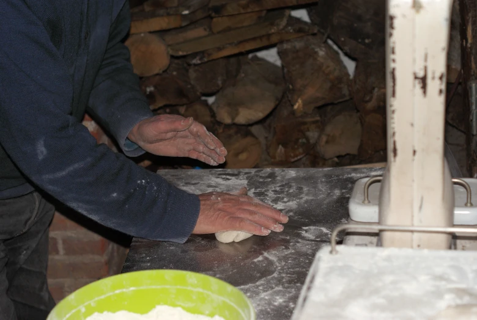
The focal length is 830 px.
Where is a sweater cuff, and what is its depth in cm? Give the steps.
Position in the image: (180, 216)
Opposite edges: (172, 241), (187, 192)
Size in the image = sqrt((187 - 172)^2 + (241 - 192)^2) = 51 px
Physical size: about 10.4 cm
Depth = focal length * physical size / size in the image = 830 * 10.4 / 51 = 169.3 cm
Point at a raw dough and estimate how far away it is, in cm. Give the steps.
Position in the image: (233, 233)
Opposite edges: (229, 242), (244, 187)
Size in the image = sqrt((244 - 229)^2 + (242 - 187)^2) = 57 px
Physical size: about 11.7 cm
Depth = focal length * physical size / size in the image = 830 * 11.7 / 57 = 170.4 cm
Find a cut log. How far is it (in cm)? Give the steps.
Position in the image: (256, 42)
Opposite edges: (188, 60), (315, 26)
Size in the image = sqrt((315 - 188)^2 + (60 - 26)^2) = 131 px
Physical size: about 44.0 cm
Depth = focal length * physical size / size in the image = 830 * 44.0 / 131 = 278.8 cm
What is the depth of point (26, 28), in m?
1.52
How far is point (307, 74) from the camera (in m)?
2.76
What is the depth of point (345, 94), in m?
2.79
